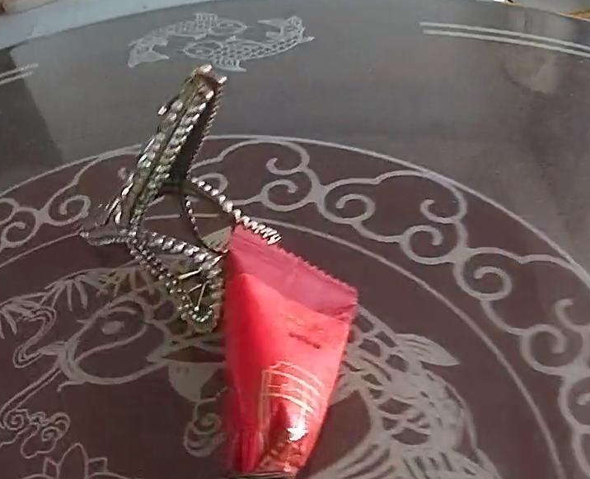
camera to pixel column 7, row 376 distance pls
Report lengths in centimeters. 14.7 cm
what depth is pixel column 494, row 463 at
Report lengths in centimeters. 12.6 cm
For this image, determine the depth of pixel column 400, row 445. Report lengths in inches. 5.2 in
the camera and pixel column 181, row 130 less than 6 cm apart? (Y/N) N
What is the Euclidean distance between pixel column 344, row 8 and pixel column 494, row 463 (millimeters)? 311 mm
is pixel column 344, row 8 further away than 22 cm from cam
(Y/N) Y
